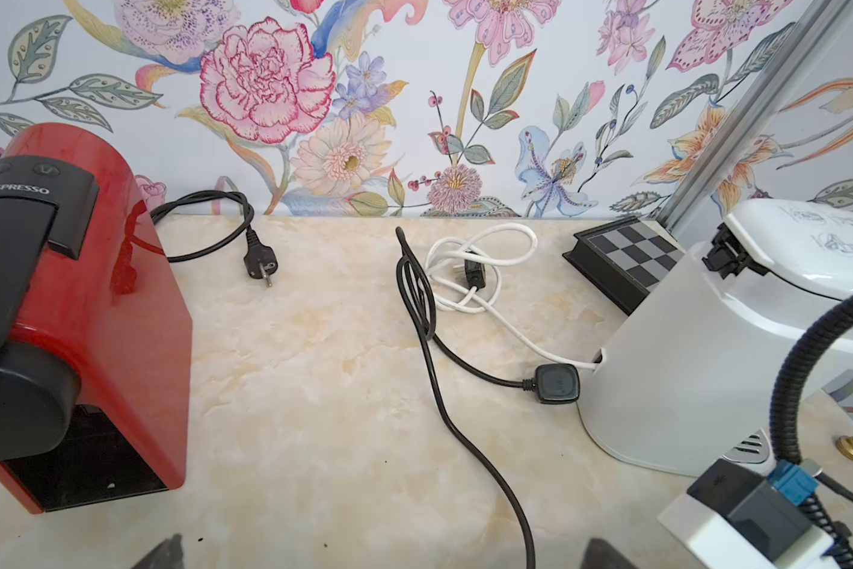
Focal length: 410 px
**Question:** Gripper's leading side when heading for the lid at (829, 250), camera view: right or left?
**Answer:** Right

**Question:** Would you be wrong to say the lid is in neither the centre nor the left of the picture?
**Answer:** No

